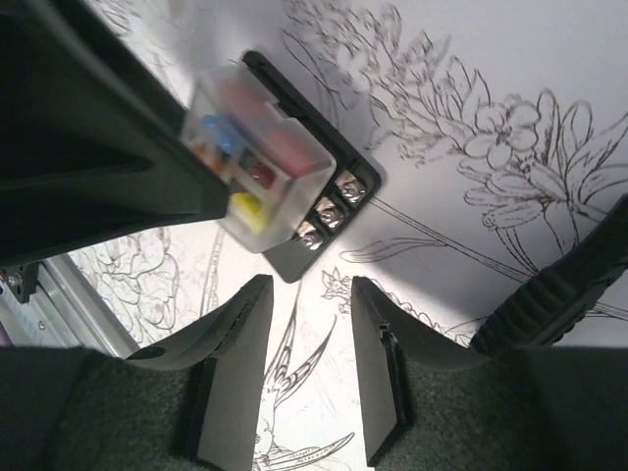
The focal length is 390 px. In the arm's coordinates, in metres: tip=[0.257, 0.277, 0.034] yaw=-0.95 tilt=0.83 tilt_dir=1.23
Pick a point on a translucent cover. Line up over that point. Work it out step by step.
Translucent cover: at (276, 169)
Spot straight below the gripper: (339, 265)
Offset right in the image ≈ -0.004 m
Offset up in the image ≈ 0.044 m
Image right, in the arm's axes = (cos(yaw), sin(yaw)) = (cos(-0.95), sin(-0.95)) = (0.582, -0.813)
Image up, in the arm's axes = (-sin(yaw), cos(yaw)) = (0.813, 0.582)
Move = offset right × image right + offset up × image up = -0.004 × (0.582, -0.813) + 0.044 × (0.813, 0.582) = (0.033, 0.029) m
New position = tip + move = (0.257, 0.277) + (0.033, 0.029) = (0.290, 0.306) m
Length of the move = √(0.033² + 0.029²) = 0.044 m
Lined up before moving (within 0.02 m)? 0.044 ≥ 0.02, so no
